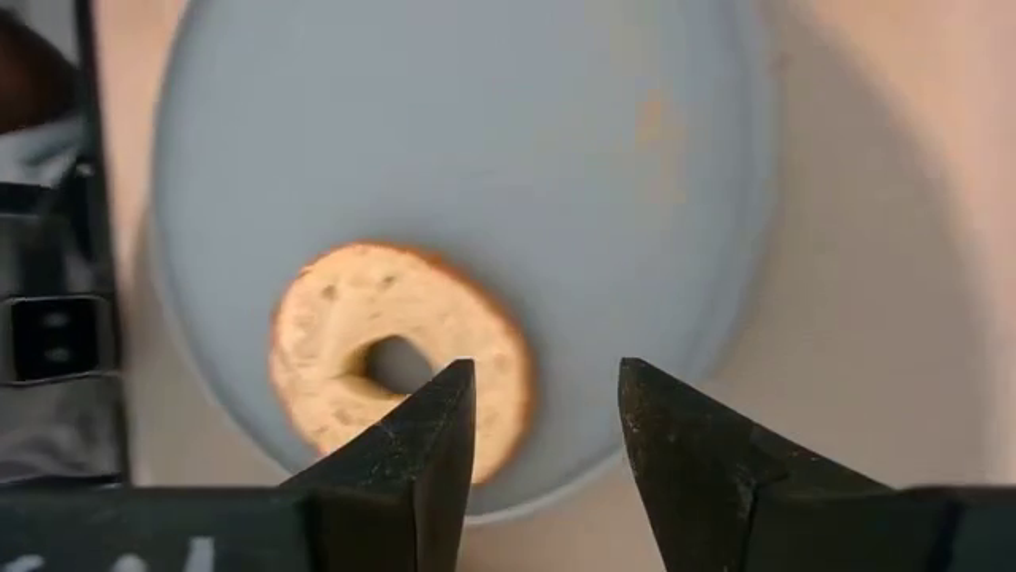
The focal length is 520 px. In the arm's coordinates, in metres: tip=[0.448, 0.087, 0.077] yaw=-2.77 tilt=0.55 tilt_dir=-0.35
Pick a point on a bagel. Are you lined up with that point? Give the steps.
Bagel: at (375, 293)
Where the gripper would land: (625, 343)
Error right in the picture ≈ -0.089 m
Error up in the picture ≈ 0.017 m
Picture right, in the arm's axes = (cos(yaw), sin(yaw)) = (cos(-2.77), sin(-2.77)) = (-0.932, -0.363)
Picture up, in the arm's axes = (-sin(yaw), cos(yaw)) = (0.363, -0.932)
Move = error right × picture right + error up × picture up = -0.089 × (-0.932, -0.363) + 0.017 × (0.363, -0.932) = (0.089, 0.016) m
Target = tip + move = (0.448, 0.087) + (0.089, 0.016) = (0.537, 0.103) m
Length of the move = √(0.089² + 0.016²) = 0.090 m
Lined up (within 0.02 m)? 0.090 ≥ 0.02, so no
